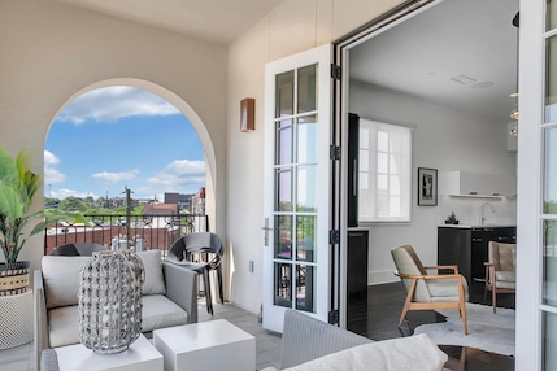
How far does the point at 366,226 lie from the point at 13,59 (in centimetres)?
464

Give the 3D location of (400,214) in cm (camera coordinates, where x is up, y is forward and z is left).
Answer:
(-48, 615, -198)

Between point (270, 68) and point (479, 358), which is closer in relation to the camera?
point (479, 358)

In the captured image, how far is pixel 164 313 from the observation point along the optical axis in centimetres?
262

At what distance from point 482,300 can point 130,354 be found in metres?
4.54

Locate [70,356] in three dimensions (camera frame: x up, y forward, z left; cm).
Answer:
(-80, 179, 97)

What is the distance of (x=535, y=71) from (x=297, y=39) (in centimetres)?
230

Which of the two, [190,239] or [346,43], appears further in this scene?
[190,239]

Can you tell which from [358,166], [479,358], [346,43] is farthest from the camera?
[358,166]

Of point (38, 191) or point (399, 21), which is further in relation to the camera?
point (38, 191)

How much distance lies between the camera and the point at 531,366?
5.76ft

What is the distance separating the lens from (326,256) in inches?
124

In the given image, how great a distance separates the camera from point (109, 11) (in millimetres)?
4184

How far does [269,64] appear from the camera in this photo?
3.85m

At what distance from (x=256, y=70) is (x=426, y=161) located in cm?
360

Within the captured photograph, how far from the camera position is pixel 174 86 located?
4.60m

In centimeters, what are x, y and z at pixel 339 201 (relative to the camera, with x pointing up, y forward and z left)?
(-15, 329, -53)

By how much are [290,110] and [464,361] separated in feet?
8.38

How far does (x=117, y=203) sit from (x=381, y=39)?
4428 mm

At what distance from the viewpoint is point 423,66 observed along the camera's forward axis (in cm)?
504

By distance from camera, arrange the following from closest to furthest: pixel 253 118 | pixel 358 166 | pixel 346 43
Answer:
pixel 346 43
pixel 253 118
pixel 358 166

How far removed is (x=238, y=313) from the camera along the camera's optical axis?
4.17m

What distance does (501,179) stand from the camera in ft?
24.4
